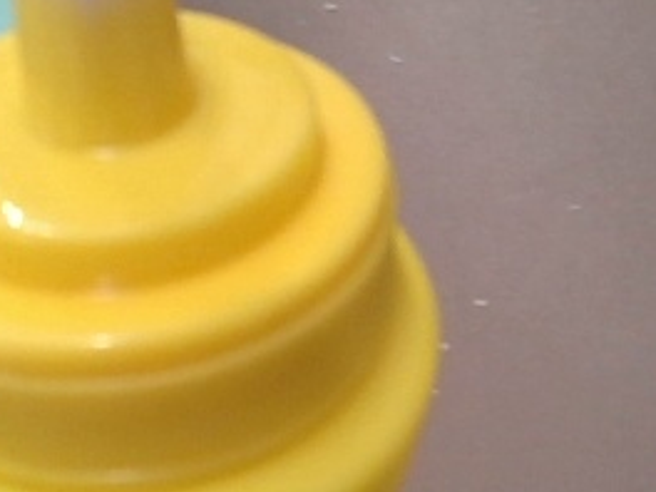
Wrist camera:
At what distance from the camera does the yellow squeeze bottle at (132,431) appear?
2.7 inches
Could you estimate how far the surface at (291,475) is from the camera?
3.2 inches
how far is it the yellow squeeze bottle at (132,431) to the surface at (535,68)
12.1 inches
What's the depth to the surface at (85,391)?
2.6 inches
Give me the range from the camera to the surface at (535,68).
13.9 inches
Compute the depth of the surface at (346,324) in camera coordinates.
7.1 inches
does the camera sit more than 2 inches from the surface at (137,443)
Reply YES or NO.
YES
